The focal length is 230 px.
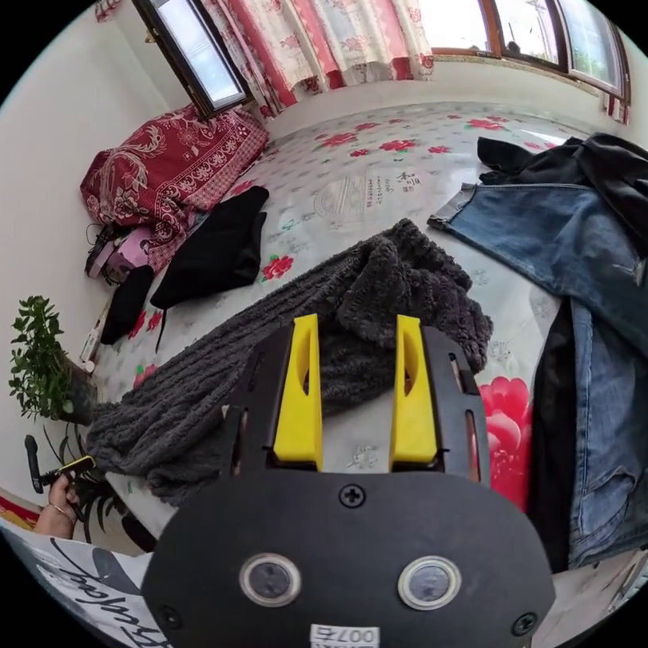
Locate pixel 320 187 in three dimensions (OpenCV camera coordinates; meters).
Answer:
(-0.021, -0.441, 0.659)

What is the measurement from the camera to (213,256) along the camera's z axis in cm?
51.6

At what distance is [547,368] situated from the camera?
0.648ft

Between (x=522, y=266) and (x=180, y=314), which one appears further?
(x=180, y=314)

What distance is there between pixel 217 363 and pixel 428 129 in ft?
3.801

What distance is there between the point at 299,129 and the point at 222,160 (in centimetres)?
55.6

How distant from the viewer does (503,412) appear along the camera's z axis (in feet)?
0.698

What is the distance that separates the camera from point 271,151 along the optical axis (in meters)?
1.154

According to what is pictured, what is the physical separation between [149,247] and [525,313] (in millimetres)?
1228

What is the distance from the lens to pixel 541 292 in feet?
0.848

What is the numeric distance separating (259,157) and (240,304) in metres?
1.215

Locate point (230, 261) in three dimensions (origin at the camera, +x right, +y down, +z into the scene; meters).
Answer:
(-0.233, -0.152, 0.526)

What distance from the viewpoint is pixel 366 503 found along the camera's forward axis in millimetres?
43

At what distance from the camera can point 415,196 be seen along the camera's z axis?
47.8 cm

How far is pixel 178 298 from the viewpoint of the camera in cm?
52.1

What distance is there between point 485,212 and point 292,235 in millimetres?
460

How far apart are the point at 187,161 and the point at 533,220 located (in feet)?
4.334

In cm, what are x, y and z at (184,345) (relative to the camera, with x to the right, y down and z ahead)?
(-34.0, 5.1, 49.5)

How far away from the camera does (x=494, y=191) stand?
0.353 meters

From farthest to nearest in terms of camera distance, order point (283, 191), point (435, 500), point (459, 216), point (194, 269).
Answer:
point (283, 191) > point (194, 269) > point (459, 216) > point (435, 500)

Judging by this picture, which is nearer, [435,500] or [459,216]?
[435,500]

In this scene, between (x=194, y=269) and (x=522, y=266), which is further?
(x=194, y=269)

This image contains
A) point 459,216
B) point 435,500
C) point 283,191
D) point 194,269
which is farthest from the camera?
point 283,191
